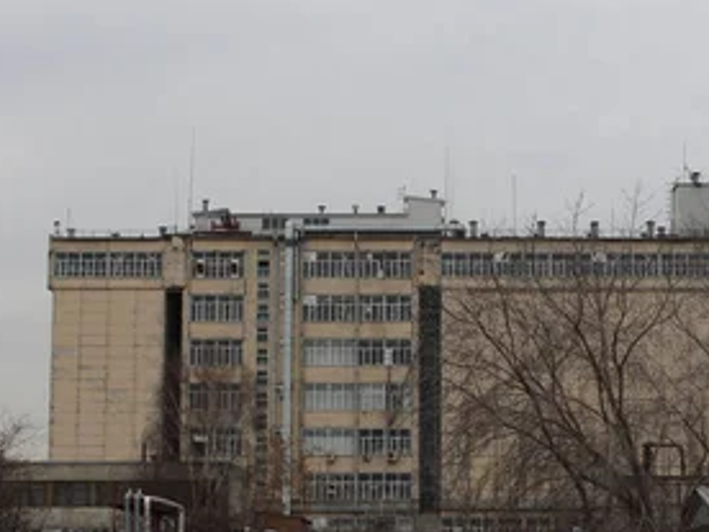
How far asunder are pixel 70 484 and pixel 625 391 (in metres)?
58.5

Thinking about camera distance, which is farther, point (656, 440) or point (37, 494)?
point (37, 494)

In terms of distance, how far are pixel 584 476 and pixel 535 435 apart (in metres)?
1.14

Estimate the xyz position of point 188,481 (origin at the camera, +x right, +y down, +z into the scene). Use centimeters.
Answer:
(-841, 1104, 7439)

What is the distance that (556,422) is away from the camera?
976 inches

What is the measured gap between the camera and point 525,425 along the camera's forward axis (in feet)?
82.0

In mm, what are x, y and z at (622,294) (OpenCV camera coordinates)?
(4987, 522, 26469)

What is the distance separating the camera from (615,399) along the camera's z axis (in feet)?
82.1

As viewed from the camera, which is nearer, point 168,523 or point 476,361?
point 476,361

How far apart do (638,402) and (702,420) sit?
3.91 feet

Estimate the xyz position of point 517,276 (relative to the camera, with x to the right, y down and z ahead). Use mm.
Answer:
(3103, 195, 27295)

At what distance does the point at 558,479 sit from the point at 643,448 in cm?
162

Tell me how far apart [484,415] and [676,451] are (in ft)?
11.9

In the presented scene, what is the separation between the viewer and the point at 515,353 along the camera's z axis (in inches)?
1007

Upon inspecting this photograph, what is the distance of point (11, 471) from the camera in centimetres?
6363

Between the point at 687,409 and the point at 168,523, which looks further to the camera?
the point at 168,523

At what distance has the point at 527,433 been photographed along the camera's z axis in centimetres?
2491

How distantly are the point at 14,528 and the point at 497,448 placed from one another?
22.7 m

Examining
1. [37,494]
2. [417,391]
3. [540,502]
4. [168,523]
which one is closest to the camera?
[540,502]

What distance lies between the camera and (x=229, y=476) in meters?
76.5

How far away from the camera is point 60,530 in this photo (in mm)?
76820

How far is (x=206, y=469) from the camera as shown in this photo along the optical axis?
76849mm

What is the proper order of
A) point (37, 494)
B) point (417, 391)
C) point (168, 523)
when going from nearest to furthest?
point (417, 391)
point (168, 523)
point (37, 494)
